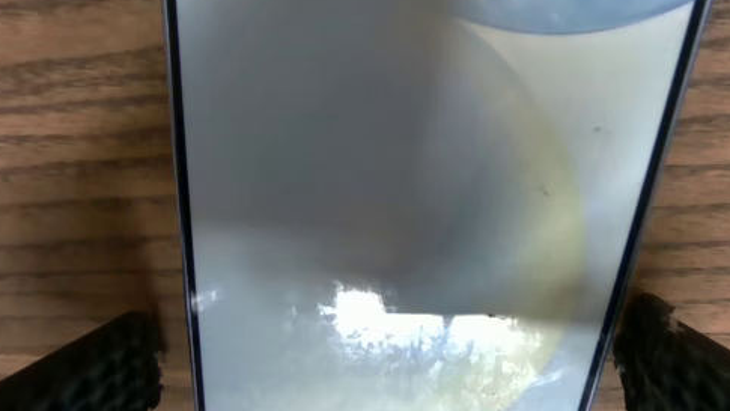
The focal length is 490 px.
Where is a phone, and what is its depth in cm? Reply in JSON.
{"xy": [432, 42], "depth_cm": 7.6}
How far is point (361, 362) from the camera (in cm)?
9.7
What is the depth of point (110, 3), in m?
0.077
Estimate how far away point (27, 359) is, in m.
0.103
